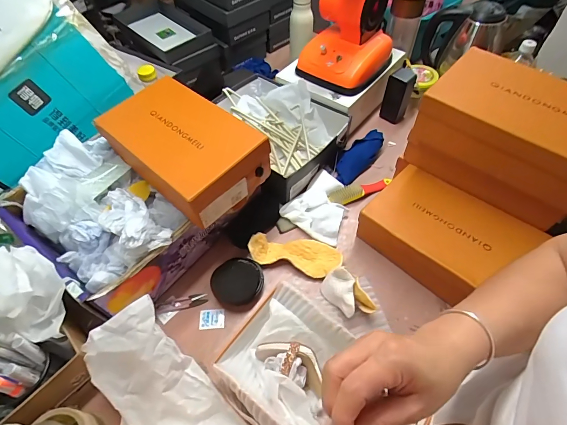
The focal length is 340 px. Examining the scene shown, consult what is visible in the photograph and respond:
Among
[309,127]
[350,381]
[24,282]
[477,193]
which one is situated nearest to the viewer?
[350,381]

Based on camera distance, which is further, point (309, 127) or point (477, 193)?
point (309, 127)

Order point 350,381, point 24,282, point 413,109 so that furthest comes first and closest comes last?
point 413,109 → point 24,282 → point 350,381

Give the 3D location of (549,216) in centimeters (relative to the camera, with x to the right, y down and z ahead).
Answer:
(43.5, 0.7, 55.0)

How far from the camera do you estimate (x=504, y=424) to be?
31.0 cm

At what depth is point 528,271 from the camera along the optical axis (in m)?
0.350

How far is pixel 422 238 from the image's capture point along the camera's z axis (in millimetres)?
603

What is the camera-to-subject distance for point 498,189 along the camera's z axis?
589 millimetres

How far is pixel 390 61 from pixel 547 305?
76.6 centimetres

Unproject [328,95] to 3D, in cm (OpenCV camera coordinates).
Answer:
(11.0, -28.5, 81.6)

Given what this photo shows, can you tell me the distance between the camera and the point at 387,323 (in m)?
0.610

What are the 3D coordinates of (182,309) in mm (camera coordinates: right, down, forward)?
(-192, 183, 636)

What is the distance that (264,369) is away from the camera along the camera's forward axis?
51.8cm

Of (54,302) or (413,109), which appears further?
(413,109)

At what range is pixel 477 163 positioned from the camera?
0.579 metres

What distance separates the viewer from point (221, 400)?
1.695 feet

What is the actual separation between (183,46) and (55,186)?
1.902ft

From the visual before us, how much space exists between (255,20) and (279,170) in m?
0.503

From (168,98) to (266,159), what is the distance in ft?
0.748

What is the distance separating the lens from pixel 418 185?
674 millimetres

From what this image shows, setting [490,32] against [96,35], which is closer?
[96,35]

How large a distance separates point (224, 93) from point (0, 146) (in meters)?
0.472

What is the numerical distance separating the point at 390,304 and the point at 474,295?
29.1 centimetres
